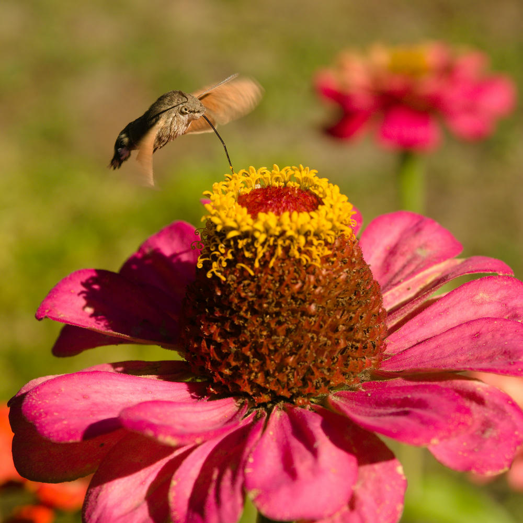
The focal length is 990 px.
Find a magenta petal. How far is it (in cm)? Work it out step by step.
Position in the image: (94, 402)
Edge pixels: (23, 415), (202, 383)
Apparent size = √((202 − 23)² + (415 − 383)²) = 182 px
Real size ≈ 3.0 cm
Distance from the camera = focal length × real size ÷ apparent size = 990 × 3.0 ÷ 182 = 16.3 cm
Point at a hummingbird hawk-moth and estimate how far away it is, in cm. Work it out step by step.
Position in the image: (184, 118)
Edge pixels: (109, 164), (258, 83)
Apparent size = √((258 − 109)² + (164 − 83)²) = 170 px
Real size ≈ 3.0 cm
Distance from the camera = focal length × real size ÷ apparent size = 990 × 3.0 ÷ 170 = 17.5 cm
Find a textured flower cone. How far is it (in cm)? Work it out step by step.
Position in the image: (282, 296)
Edge pixels: (282, 171), (282, 399)
Apparent size = 399 − 171 = 228 px
Real size ≈ 4.0 cm
Distance from the camera = focal length × real size ÷ apparent size = 990 × 4.0 ÷ 228 = 17.4 cm
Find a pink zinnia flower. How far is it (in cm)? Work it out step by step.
Position in the image: (415, 94)
Edge pixels: (318, 91), (514, 97)
Apparent size = √((514 − 318)² + (97 − 91)²) = 196 px
Real size ≈ 6.9 cm
Distance from the camera = focal length × real size ÷ apparent size = 990 × 6.9 ÷ 196 = 34.9 cm
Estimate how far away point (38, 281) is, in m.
0.392
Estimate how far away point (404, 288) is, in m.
0.201
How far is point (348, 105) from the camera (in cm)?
33.9
